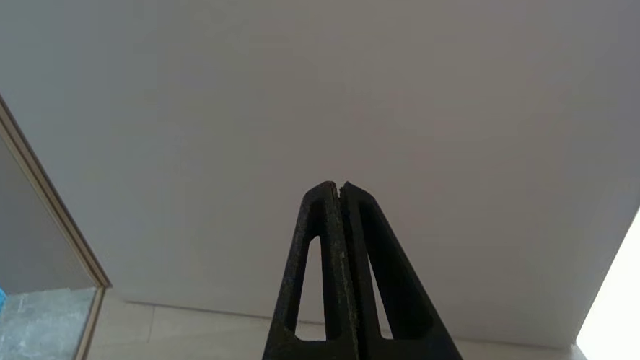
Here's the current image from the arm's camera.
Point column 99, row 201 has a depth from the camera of eighty-three centimetres.
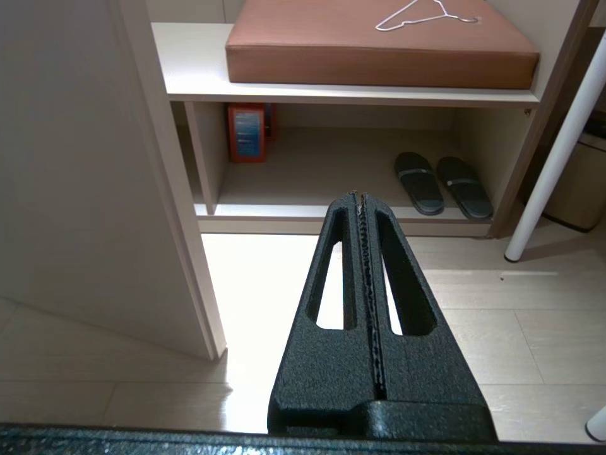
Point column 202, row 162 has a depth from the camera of one hundred four centimetres.
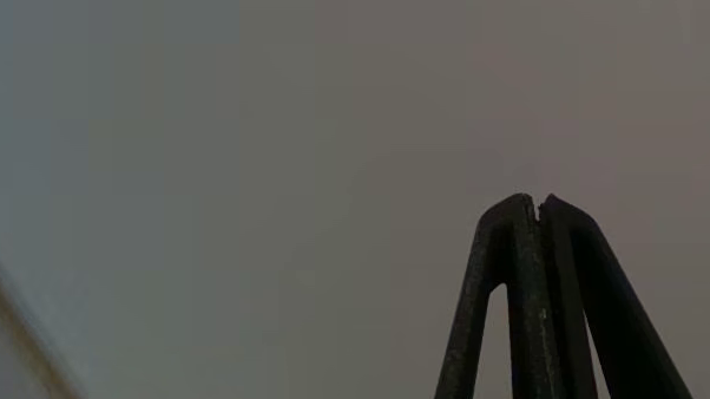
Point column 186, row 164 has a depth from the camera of seventy-one centimetres.
